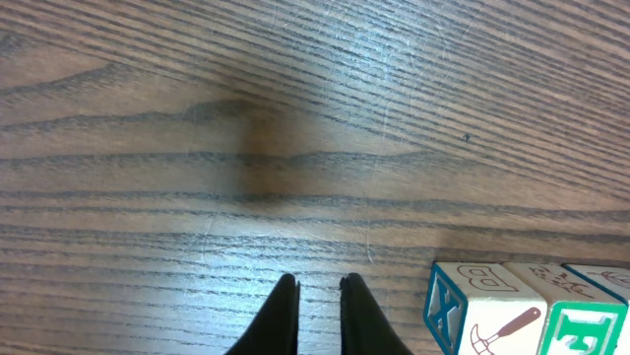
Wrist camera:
> Is the end block near column 483, row 311 more distant from the camera than 200mm? Format: JSON
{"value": false}
> Depth to the spot at column 160, row 202, please. Use millimeters. Format: JSON
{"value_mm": 124}
> How far into the scene is the spot at column 432, row 143, counting from the camera in millimeters? Format: JSON
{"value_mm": 128}
> How far is the end block near column 483, row 311 away from the spot at column 281, row 68 in millimeters? Format: JSON
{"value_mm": 113}
